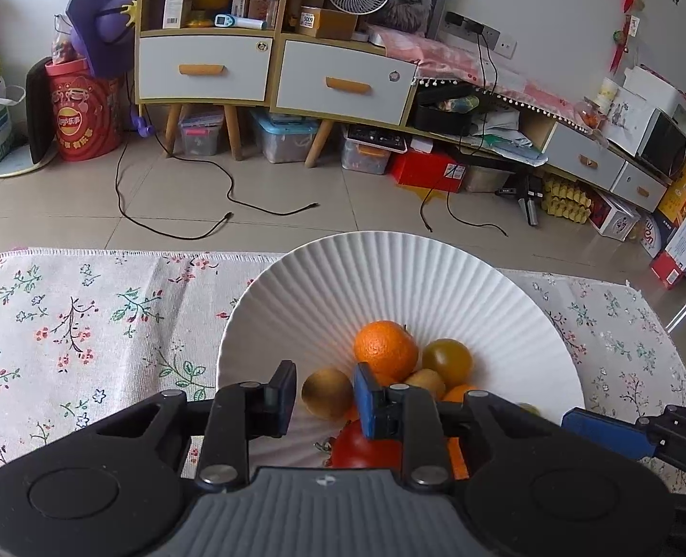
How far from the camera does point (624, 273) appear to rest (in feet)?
3.889

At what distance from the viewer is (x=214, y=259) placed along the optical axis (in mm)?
251

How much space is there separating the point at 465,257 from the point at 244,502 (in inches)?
8.94

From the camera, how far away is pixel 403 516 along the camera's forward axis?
47mm

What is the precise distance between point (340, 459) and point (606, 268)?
1.483m

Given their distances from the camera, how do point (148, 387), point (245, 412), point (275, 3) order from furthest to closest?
point (275, 3)
point (148, 387)
point (245, 412)

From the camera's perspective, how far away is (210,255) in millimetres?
253

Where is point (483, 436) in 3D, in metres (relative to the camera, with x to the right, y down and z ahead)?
(0.033, 0.036, 0.072)

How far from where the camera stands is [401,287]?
235mm

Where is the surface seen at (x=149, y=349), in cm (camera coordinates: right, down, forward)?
(-11.4, 4.1, 18.6)

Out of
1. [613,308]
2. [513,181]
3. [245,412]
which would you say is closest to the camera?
[245,412]

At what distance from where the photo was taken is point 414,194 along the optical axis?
3.562 ft

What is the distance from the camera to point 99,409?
15.2 centimetres

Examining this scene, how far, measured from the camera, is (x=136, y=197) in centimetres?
80.4

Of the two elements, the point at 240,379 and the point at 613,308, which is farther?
the point at 613,308

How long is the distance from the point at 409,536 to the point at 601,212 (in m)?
1.762

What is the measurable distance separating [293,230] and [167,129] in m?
0.524

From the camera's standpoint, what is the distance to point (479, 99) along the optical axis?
936 mm

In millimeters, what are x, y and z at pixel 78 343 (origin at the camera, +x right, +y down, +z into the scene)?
(-166, 40, 178)

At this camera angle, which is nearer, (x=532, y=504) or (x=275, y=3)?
(x=532, y=504)

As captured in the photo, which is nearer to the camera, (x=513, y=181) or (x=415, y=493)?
(x=415, y=493)

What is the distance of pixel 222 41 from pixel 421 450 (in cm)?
96.5

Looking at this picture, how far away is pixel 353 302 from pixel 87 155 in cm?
111.7
